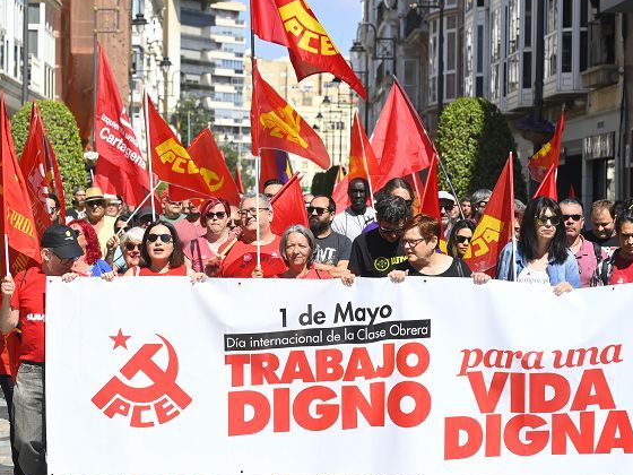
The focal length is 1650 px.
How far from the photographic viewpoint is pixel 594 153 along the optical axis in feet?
129

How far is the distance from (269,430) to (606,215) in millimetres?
3911

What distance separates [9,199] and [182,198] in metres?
5.99

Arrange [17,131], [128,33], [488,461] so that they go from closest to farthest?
[488,461] < [17,131] < [128,33]

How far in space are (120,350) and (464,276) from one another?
195cm

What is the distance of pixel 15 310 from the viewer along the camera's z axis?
9.17 metres

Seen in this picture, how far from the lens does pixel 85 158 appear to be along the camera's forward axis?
3974cm

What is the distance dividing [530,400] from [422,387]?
60 centimetres

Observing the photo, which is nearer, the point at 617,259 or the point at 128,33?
the point at 617,259

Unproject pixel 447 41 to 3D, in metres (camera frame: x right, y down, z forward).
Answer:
(5.55, -8.34, 70.10)

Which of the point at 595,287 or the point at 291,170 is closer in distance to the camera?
the point at 595,287

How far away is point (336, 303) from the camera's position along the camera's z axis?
916 cm

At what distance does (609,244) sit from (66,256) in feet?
15.1

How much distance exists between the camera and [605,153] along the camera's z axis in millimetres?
38087

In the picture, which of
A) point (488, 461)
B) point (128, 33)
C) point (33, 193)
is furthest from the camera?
point (128, 33)

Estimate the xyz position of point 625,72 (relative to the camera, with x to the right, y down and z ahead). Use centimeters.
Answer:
(657, -350, 3507)

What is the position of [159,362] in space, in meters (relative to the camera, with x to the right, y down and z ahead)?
(-0.87, 0.69, 9.13)

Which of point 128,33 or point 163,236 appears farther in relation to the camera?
point 128,33

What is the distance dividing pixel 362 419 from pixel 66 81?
57343 mm

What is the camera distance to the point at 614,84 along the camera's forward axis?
3654 cm

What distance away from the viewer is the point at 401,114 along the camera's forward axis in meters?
15.0

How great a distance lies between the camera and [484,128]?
122 feet

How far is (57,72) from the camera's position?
62934mm
